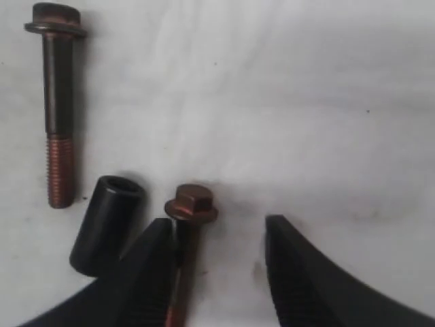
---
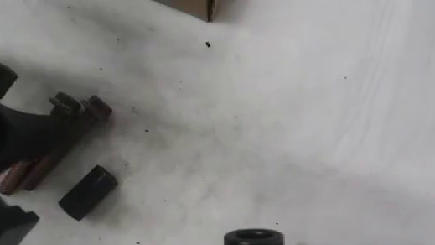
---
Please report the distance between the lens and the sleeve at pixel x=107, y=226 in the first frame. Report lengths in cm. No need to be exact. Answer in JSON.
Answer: {"result_cm": 12}
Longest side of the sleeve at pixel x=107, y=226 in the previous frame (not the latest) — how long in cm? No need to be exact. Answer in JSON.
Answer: {"result_cm": 4}
